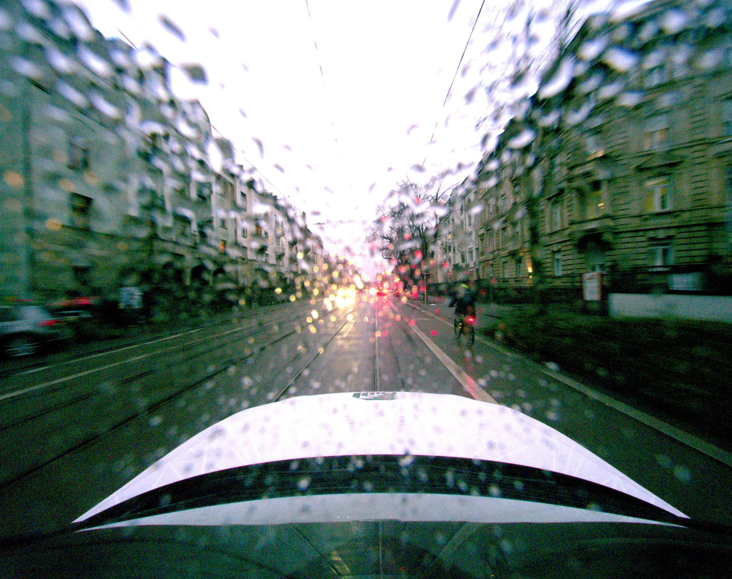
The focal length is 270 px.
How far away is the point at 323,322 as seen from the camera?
1276 centimetres

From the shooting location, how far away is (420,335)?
8.78m

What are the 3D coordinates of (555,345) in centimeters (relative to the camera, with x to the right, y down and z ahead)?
(413, 127, 613)

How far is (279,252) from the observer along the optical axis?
151 feet

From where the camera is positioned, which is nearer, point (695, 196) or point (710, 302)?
point (710, 302)

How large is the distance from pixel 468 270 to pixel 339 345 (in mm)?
39864

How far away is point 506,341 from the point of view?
7857 mm

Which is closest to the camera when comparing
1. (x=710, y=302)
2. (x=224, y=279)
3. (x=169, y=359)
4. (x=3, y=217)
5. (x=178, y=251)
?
(x=169, y=359)

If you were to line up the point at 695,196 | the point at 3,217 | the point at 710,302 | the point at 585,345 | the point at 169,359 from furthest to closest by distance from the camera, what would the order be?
the point at 695,196 → the point at 3,217 → the point at 710,302 → the point at 169,359 → the point at 585,345

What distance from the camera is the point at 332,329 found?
10.4 meters

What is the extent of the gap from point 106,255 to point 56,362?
14.0 metres

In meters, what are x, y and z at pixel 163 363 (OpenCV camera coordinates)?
(-4.57, 1.65, 6.02)

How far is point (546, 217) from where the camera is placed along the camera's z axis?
23.5 meters

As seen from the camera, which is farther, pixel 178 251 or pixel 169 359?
pixel 178 251

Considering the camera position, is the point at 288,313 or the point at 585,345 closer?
the point at 585,345

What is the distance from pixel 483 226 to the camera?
37256 mm

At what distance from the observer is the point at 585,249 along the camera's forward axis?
19499 millimetres

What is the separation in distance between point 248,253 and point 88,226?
66.8 ft

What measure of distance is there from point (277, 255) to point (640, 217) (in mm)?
43629

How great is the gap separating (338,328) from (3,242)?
17.3 m

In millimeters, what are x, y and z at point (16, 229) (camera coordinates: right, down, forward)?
(-17238, -2817, 13305)

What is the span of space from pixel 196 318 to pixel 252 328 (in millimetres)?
7066

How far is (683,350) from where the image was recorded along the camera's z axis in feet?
12.9
